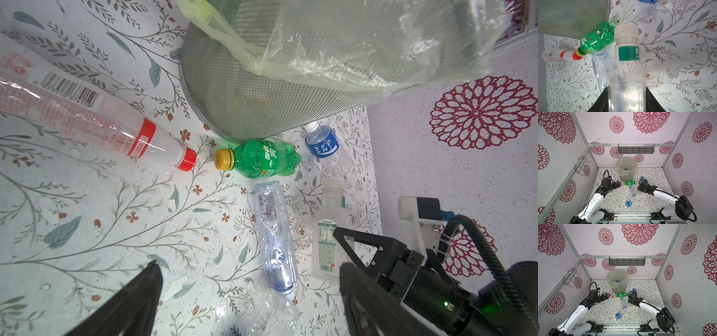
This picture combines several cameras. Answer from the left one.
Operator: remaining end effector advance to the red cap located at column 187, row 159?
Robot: ~6.5in
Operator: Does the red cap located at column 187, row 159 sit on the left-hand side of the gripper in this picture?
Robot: yep
